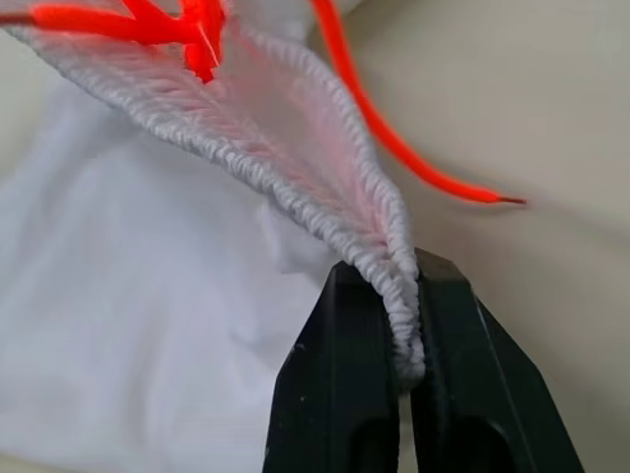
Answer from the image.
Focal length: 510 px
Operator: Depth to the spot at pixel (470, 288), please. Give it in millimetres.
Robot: 71
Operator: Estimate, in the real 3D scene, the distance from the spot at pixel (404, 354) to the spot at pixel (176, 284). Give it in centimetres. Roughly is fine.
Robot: 13
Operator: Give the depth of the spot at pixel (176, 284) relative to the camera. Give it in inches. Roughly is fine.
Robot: 7
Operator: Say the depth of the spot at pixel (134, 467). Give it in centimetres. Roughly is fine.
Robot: 15
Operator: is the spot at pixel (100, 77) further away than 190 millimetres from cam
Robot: nope
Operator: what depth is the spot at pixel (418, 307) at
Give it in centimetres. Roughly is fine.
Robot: 7
